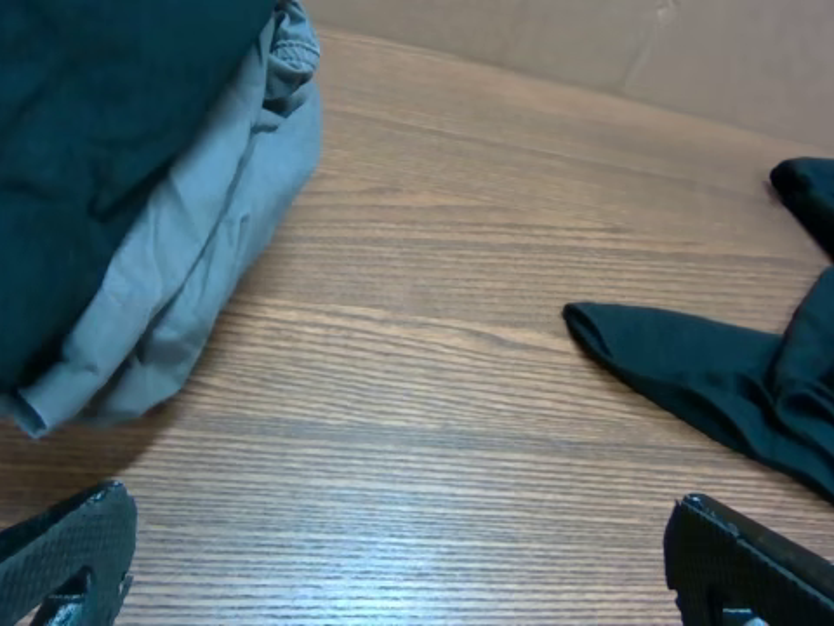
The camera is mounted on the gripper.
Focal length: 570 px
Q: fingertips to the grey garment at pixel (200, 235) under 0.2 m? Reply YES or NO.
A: YES
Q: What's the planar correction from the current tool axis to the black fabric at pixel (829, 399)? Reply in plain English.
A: Go 0.253 m right and 0.119 m down.
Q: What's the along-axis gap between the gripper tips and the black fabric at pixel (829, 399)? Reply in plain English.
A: About 0.206 m along the axis.
